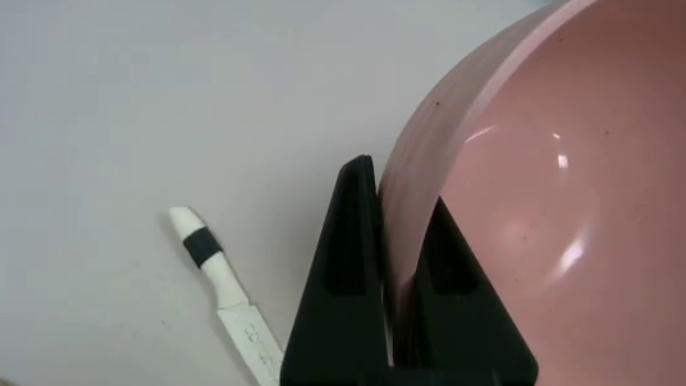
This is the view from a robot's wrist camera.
Straight-line distance, the bowl near column 586, row 205 to the spot at pixel column 307, row 244: 25.8 cm.
From where the picture was taken, the spot at pixel column 645, row 252 is about 15.9 cm away.
The straight-line distance between the spot at pixel column 645, row 252 and the spot at pixel column 124, row 14 is 52.6 cm.
